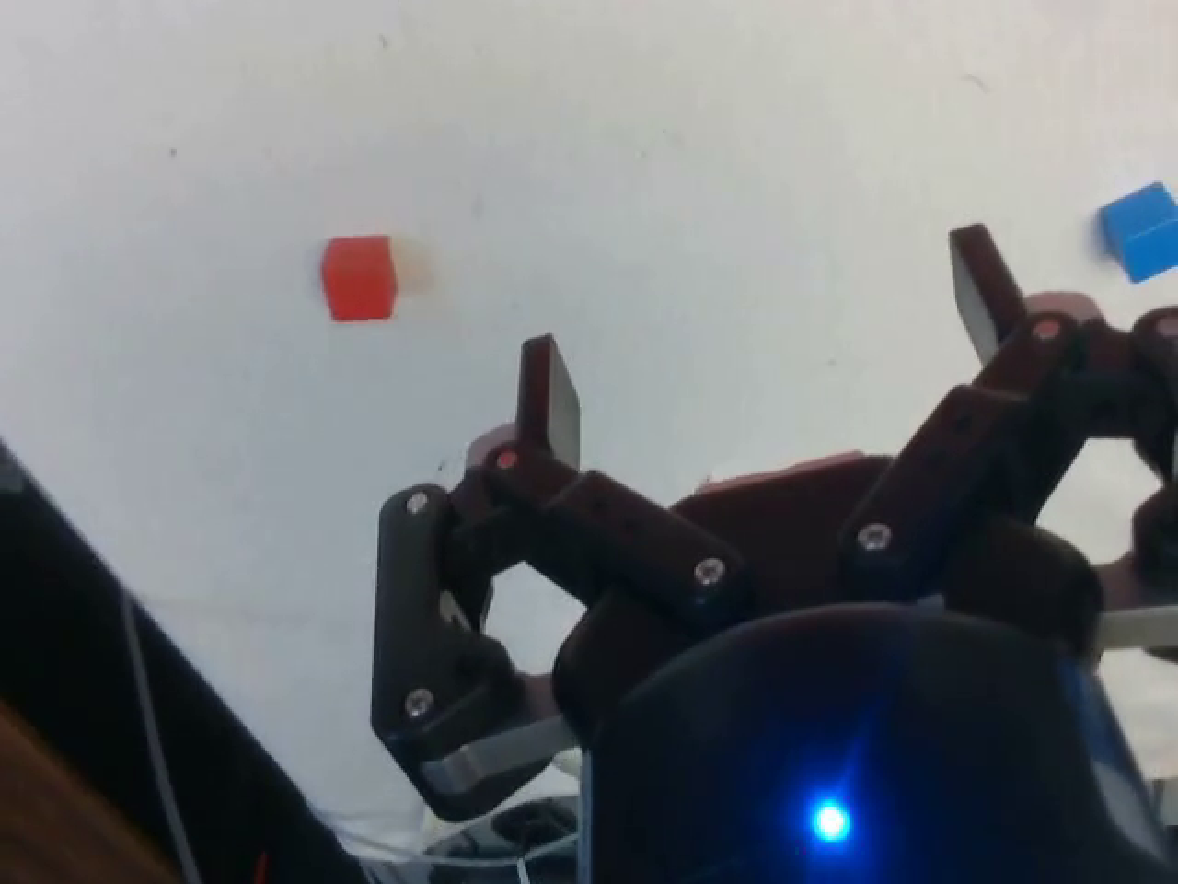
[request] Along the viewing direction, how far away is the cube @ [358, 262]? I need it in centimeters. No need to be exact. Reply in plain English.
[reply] 53 cm or so.
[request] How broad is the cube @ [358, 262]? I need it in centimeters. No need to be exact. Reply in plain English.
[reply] Somewhere near 3 cm.
